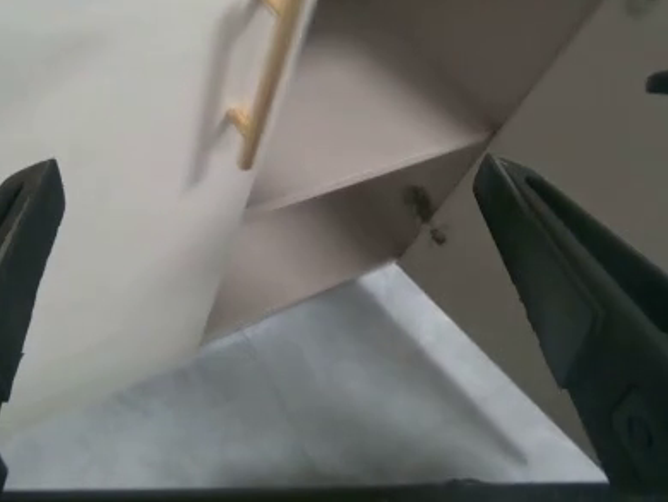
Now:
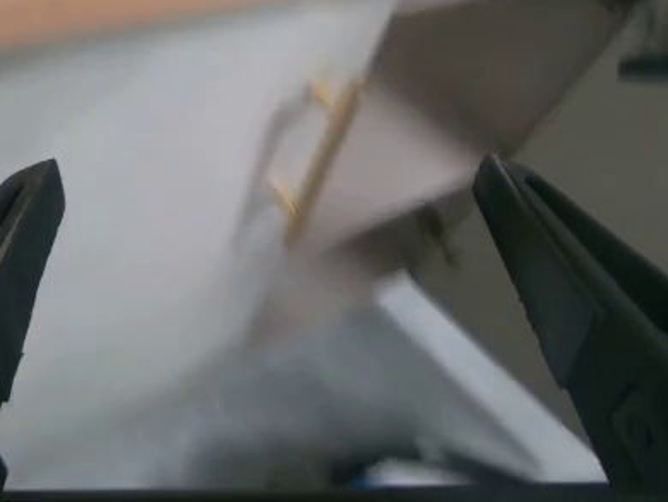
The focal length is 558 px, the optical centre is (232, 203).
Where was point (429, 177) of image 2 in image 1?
[412, 149]
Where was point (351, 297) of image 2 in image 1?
[338, 280]
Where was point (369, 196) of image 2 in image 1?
[347, 158]
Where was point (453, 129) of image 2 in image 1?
[440, 102]
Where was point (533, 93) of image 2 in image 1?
[521, 62]
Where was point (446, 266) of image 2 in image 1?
[431, 243]
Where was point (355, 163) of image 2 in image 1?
[336, 127]
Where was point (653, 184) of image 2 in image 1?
[639, 153]
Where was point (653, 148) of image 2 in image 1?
[639, 114]
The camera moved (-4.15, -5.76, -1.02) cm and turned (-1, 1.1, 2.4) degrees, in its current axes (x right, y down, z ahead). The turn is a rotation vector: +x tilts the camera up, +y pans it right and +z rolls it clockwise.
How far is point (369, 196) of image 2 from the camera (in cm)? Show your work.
In image 1: (347, 158)
Lens distortion: small
Corrected for the turn = (347, 158) rotated by (1, -1.1, -2.4) degrees = (334, 144)
Disparity in y = 144 - 196 = -52 px
Pixels from centre = 144 - 203 = -59 px
Depth = (focal length * move down - pixels from centre * move ahead) / disparity = (558 * (-5.76) - (-59) * (-1.02)) / (-52) = (-3214.08 - 60.18) / (-52) = -3274.26 / (-52) = 63.0 cm
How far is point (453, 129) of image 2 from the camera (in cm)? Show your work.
In image 1: (440, 102)
Lens distortion: small
Corrected for the turn = (440, 102) rotated by (1, -1.1, -2.4) degrees = (424, 84)
Disparity in y = 84 - 129 = -45 px
Pixels from centre = 84 - 203 = -119 px
Depth = (focal length * move down - pixels from centre * move ahead) / disparity = (558 * (-5.76) - (-119) * (-1.02)) / (-45) = (-3214.08 - 121.38) / (-45) = -3335.46 / (-45) = 74.1 cm
